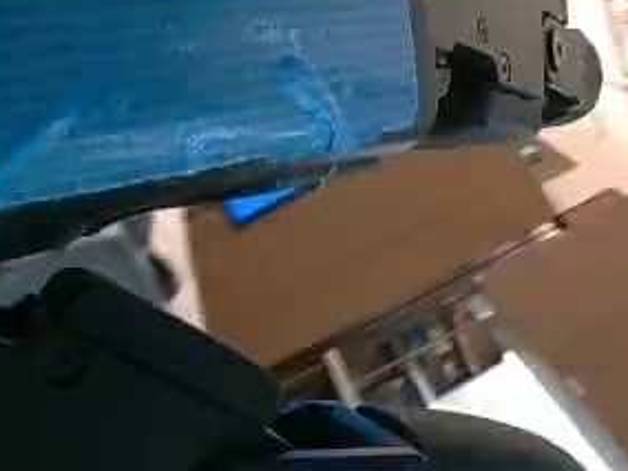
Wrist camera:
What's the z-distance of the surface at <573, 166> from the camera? approx. 4464 mm
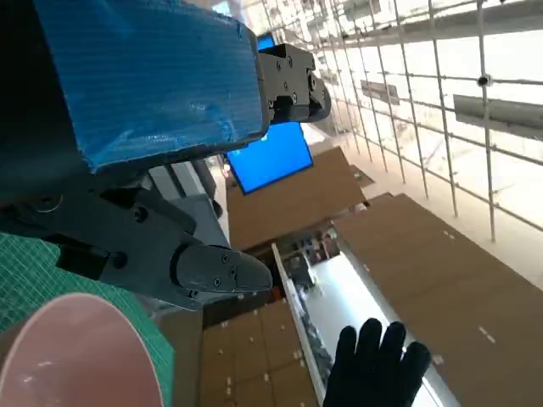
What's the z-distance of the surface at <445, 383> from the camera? approx. 1832 mm
